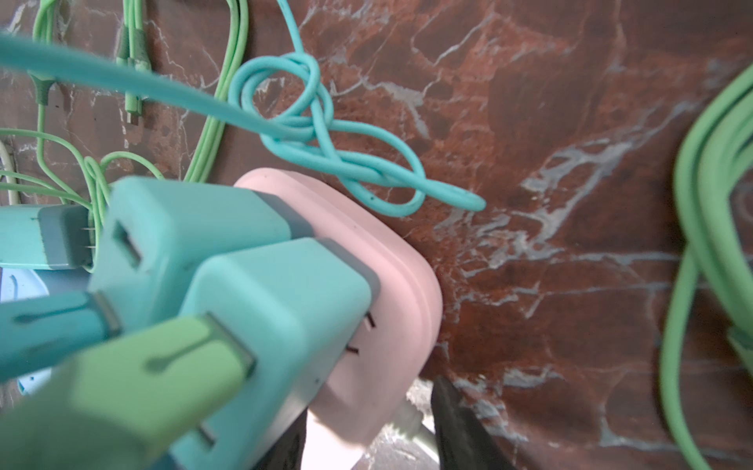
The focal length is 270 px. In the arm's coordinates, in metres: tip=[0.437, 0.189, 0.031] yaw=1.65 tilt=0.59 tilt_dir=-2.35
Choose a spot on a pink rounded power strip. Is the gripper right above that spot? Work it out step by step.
Pink rounded power strip: pixel (359, 397)
Where the gripper would land: (364, 387)
Error right in the image ~ 0.001 m
Error up in the image ~ 0.001 m
Image right, in the arm's axes = (cos(yaw), sin(yaw)) = (cos(1.65), sin(1.65)) = (-0.079, 0.997)
Image up, in the arm's axes = (-sin(yaw), cos(yaw)) = (-0.997, -0.079)
Move = error right * image right + error up * image up = 0.001 * (-0.079, 0.997) + 0.001 * (-0.997, -0.079) = (-0.001, 0.001) m
Goal = tip + move = (0.437, 0.189) + (-0.001, 0.001) = (0.436, 0.190) m
Length of the move = sqrt((-0.001)**2 + 0.001**2) = 0.001 m
Lined up (within 0.02 m)? 0.001 < 0.02, so yes
